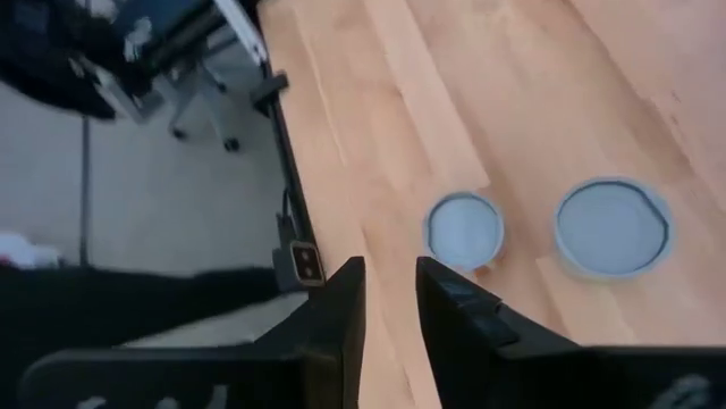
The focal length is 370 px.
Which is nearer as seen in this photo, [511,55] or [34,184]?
[511,55]

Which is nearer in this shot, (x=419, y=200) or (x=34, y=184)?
(x=419, y=200)

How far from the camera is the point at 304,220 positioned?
0.43 metres

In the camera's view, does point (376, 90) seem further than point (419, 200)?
Yes

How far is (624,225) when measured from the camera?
0.756ft

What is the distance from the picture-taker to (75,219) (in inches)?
84.53

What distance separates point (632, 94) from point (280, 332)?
0.37m

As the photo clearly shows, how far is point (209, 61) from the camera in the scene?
63.34 inches

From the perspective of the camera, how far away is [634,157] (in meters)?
0.30

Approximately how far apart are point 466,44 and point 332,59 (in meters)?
0.17

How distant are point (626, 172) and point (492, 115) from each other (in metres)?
0.12

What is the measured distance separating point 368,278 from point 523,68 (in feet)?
0.85

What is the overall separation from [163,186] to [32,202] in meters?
1.30

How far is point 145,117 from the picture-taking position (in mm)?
1513

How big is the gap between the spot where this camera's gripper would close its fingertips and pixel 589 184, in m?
0.20

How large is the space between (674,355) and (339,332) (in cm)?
4.4

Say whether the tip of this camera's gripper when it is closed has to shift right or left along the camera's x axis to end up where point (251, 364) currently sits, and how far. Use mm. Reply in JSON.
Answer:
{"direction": "left", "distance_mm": 21}

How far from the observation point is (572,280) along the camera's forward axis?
0.30m

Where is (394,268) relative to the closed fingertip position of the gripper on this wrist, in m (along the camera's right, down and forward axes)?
(0.022, 0.042, 0.259)

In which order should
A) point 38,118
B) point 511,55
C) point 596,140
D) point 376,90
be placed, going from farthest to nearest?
point 38,118 > point 376,90 > point 511,55 > point 596,140

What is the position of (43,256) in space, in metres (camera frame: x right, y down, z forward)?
(-1.898, 0.288, 2.175)

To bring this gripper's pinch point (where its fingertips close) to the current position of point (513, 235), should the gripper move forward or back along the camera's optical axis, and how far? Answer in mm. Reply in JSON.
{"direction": "forward", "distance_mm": 219}

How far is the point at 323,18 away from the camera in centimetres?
49.0

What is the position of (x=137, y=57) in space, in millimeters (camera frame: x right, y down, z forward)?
(-380, -256, 620)

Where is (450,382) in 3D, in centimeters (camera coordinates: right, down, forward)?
(2.0, 3.8, 8.1)

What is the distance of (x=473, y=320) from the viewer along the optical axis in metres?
0.07

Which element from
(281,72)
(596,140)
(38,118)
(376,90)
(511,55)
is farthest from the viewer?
(38,118)
